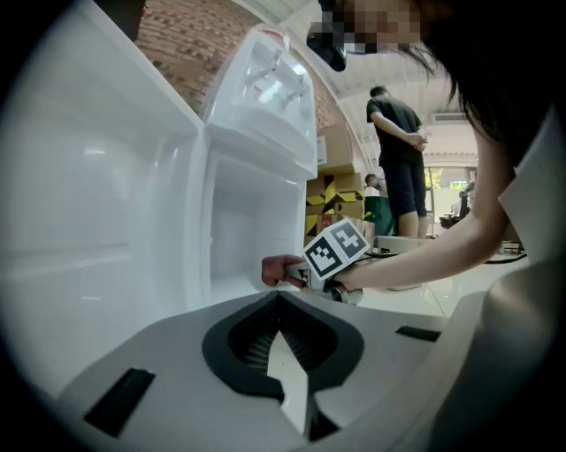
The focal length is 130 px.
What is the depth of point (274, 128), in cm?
20.5
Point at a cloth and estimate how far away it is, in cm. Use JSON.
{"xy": [275, 269], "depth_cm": 33.7}
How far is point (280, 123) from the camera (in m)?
0.20
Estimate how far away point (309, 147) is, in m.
0.28
